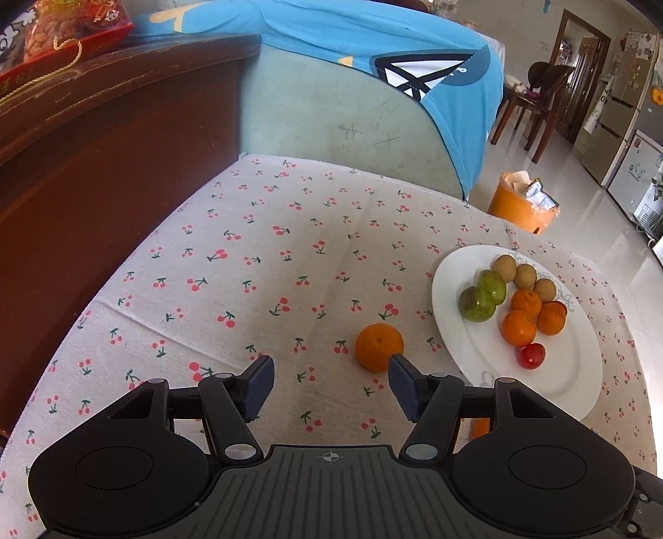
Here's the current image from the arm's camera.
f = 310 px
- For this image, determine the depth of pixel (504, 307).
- Close to 262 mm.
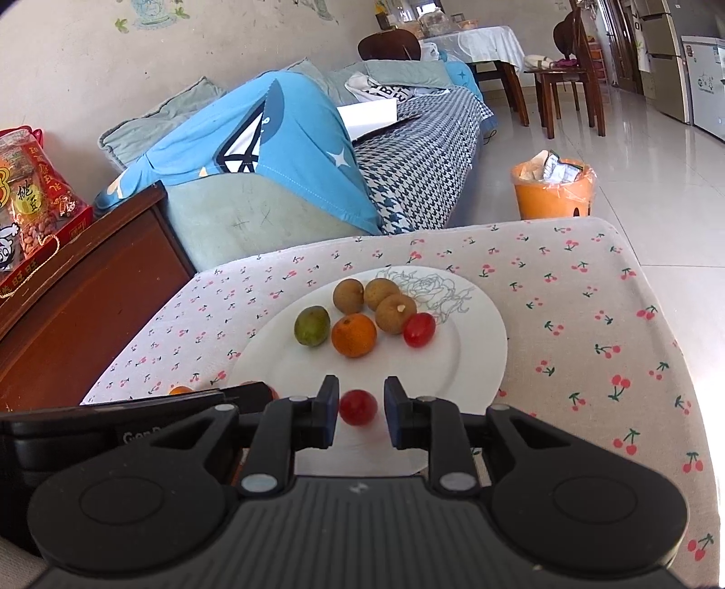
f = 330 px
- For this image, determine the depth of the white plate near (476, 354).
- Close to 193 mm.
